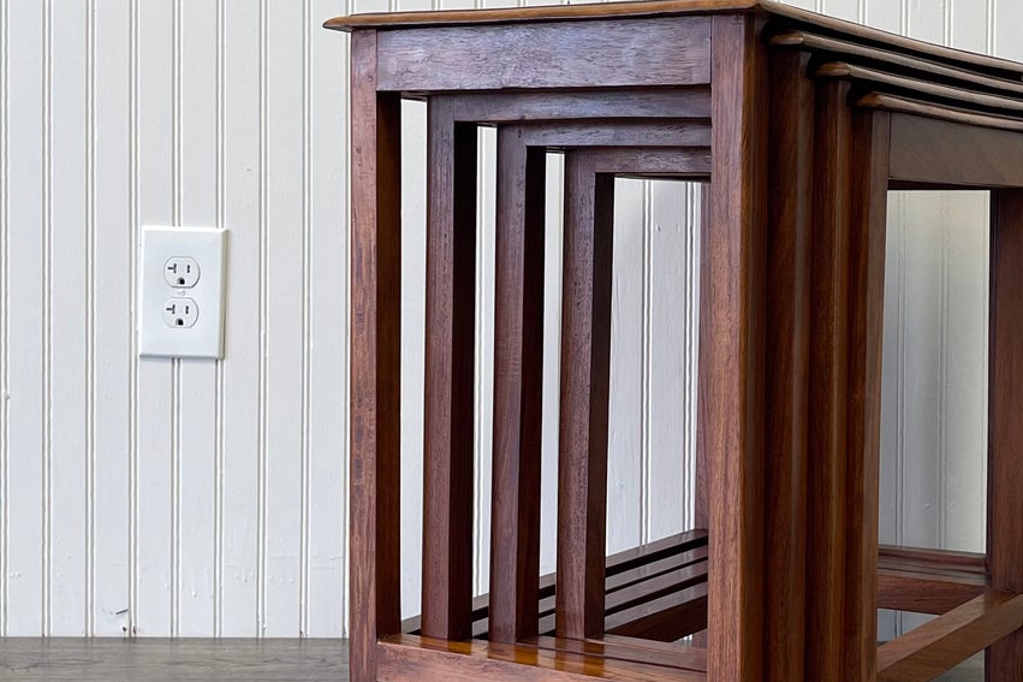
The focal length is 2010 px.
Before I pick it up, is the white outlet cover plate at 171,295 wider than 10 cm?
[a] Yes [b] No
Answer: [b] No
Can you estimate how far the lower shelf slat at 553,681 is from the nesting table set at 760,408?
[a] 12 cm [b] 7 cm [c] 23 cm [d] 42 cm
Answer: [c] 23 cm
